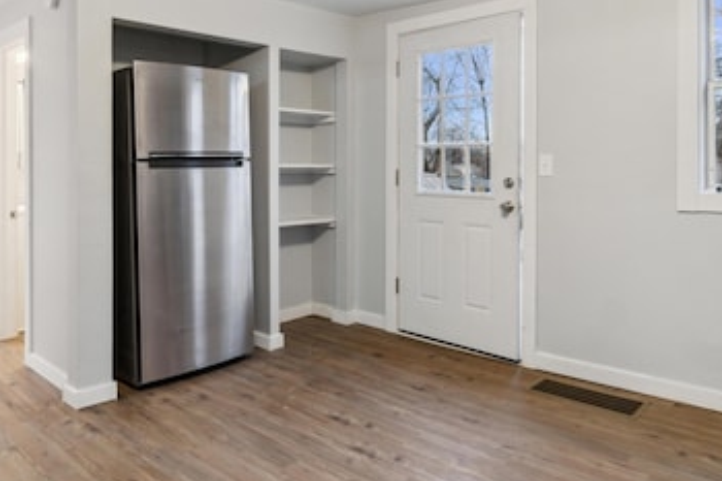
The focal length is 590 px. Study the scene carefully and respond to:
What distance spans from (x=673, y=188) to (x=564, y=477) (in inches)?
60.4

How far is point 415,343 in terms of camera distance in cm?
414

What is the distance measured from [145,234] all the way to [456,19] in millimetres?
2325

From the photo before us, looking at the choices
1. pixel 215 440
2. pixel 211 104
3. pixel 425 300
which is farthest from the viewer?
pixel 425 300

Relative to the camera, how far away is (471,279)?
3875mm

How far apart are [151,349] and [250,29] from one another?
6.64ft

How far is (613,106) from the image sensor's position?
10.3ft

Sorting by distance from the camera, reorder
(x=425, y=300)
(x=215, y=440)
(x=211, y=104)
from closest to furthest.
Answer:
(x=215, y=440)
(x=211, y=104)
(x=425, y=300)

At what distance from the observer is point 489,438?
2764mm

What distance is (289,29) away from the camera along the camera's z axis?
3.94 metres

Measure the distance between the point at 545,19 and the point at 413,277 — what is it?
1.90m

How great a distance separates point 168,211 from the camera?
333 centimetres

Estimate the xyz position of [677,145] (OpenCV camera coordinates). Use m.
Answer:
(1.60, -0.49, 2.96)

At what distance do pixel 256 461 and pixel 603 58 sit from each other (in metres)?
2.64

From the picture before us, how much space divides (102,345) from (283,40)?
219 centimetres

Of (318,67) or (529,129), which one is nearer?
(529,129)

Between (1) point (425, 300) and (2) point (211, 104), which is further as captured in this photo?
(1) point (425, 300)

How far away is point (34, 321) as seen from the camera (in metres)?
3.63

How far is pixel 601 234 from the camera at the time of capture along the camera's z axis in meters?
3.29

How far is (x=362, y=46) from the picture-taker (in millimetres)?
4345

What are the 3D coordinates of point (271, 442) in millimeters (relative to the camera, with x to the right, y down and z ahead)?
(-394, 872, 2738)

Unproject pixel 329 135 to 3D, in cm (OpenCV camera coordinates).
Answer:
(-25, -84, 460)
